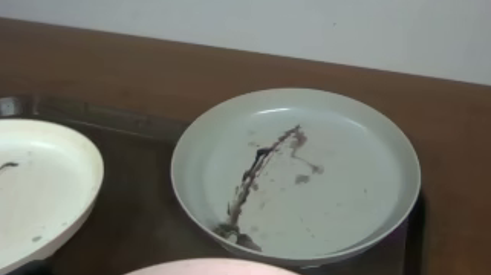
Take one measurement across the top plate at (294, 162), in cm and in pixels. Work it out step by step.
Physical size ≈ 18.5 cm
Edge pixels: (172, 177), (419, 177)
Size in pixels = 419 - 172 = 247 px
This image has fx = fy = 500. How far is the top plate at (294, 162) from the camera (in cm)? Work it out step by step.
Distance from the camera = focal length × physical size / size in pixels = 500 × 18.5 / 247 = 37.4 cm
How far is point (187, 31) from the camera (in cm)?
64.9
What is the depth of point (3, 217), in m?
0.346
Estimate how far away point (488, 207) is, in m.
0.393
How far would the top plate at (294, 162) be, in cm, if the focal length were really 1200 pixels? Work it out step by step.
Distance from the camera = focal length × physical size / size in pixels = 1200 × 18.5 / 247 = 89.9 cm
